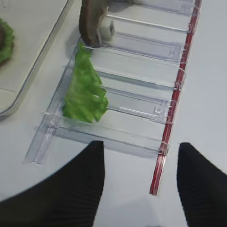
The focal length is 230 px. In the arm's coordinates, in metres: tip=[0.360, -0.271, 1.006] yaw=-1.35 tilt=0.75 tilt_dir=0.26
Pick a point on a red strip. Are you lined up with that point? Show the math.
Red strip: at (173, 108)
Going straight down, the gripper lands at: (147, 179)
Error right in the image ≈ 0.042 m
Error up in the image ≈ 0.105 m
Image right, in the arm's axes = (cos(yaw), sin(yaw)) = (cos(-1.35), sin(-1.35)) = (0.219, -0.976)
Image up, in the arm's axes = (-sin(yaw), cos(yaw)) = (0.976, 0.219)
Move = error right × image right + error up × image up = 0.042 × (0.219, -0.976) + 0.105 × (0.976, 0.219) = (0.112, -0.018) m
Target = tip + move = (0.360, -0.271) + (0.112, -0.018) = (0.472, -0.289) m
Length of the move = √(0.112² + (-0.018)²) = 0.113 m
Lined up (within 0.02 m)? 0.113 ≥ 0.02, so no
